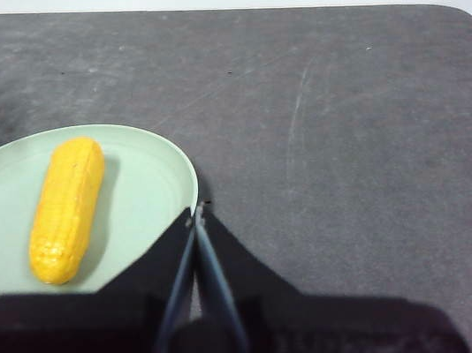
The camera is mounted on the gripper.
Q: Suppose the image is cut in two down the middle and only the right piece is saved. Is the corn in the saved piece?
A: No
Q: If a pan meant to centre the corn went the right way but far too far, which edge of the view would the corn drift toward, right or left?
A: Right
